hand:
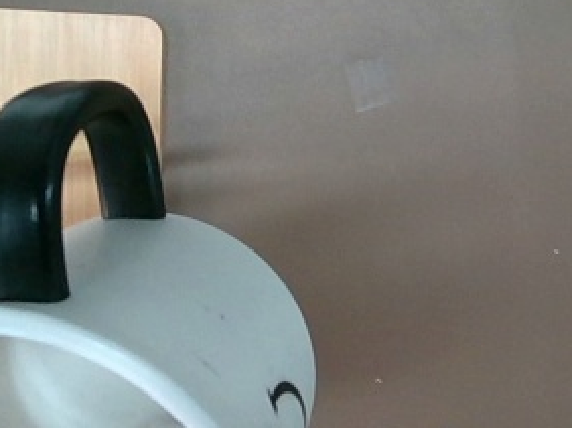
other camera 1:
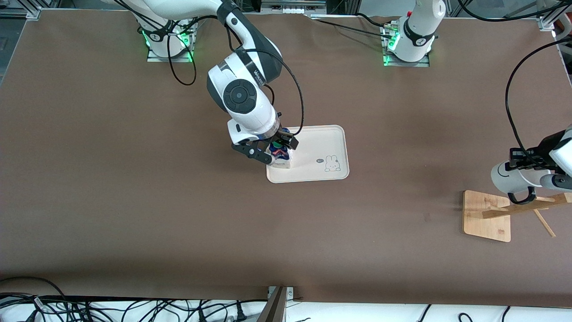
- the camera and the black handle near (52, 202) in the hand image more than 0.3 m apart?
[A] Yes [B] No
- B
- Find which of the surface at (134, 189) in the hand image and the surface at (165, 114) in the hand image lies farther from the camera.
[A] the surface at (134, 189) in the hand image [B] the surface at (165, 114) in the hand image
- B
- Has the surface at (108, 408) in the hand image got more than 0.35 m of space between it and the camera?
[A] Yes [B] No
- B
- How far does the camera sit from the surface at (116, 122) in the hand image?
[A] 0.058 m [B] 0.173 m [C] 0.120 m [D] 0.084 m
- B
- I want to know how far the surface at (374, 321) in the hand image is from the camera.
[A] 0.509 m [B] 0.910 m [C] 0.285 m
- A
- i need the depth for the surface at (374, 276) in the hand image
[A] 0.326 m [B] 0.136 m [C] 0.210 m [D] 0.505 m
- D
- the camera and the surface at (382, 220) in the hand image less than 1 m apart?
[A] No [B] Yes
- B
